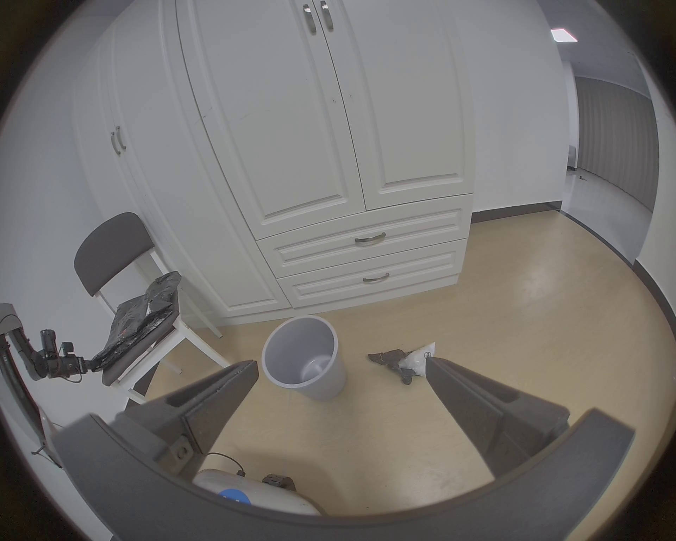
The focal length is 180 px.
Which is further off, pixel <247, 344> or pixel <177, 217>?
pixel <247, 344>
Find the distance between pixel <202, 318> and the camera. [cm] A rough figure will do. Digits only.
80
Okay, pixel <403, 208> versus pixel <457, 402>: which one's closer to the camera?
pixel <457, 402>
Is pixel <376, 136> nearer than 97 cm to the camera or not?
Yes.
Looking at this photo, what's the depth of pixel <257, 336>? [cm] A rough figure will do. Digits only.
85
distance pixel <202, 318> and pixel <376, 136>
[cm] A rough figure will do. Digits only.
108
